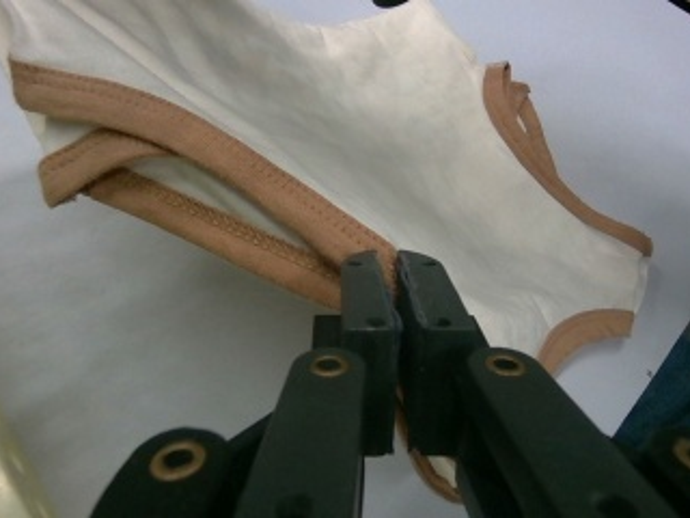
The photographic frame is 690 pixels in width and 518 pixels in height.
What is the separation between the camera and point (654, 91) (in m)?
0.361

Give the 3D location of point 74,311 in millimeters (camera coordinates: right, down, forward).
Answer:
(-95, 19, 164)

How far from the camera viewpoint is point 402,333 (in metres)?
0.092

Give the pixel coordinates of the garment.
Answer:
(324, 162)

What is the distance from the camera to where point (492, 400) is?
0.207 feet

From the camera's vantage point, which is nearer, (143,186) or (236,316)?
(143,186)

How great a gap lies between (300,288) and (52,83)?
0.238ft

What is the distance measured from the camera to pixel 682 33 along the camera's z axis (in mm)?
439

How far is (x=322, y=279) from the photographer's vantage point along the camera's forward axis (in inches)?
4.94

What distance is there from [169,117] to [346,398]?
0.077 meters

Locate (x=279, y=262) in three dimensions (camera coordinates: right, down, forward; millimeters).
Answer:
(-17, 1, 122)

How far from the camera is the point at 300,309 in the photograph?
0.185m

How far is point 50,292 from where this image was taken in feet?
0.543

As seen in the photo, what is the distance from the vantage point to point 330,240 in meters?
0.120

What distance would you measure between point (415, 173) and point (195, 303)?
0.410 ft

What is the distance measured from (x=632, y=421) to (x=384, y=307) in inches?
9.86

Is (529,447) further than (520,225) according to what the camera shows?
No

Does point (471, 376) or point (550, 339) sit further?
point (550, 339)
